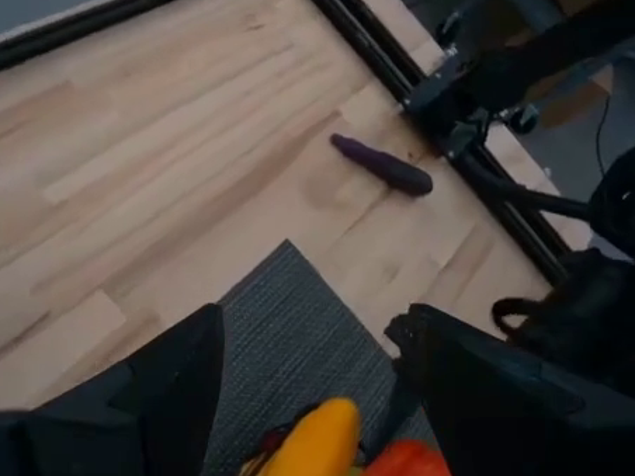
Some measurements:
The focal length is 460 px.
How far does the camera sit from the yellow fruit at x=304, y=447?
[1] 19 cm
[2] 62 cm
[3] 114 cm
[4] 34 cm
4
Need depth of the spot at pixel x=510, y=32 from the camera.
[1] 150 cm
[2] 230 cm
2
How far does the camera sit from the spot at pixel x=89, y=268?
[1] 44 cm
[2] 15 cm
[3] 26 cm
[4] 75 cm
1
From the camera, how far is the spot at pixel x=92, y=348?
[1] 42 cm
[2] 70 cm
1
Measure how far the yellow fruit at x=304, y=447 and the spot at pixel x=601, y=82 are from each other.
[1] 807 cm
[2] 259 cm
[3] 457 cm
2
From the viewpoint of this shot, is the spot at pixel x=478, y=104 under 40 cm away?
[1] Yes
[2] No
2
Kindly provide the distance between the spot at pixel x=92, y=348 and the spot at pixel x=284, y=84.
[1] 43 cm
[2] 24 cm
1
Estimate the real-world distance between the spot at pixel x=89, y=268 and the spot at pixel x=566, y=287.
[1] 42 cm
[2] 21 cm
1
